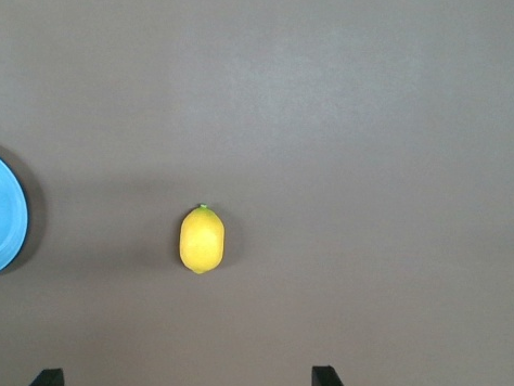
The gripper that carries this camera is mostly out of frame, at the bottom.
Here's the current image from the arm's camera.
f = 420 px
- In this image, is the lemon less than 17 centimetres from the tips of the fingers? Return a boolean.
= false
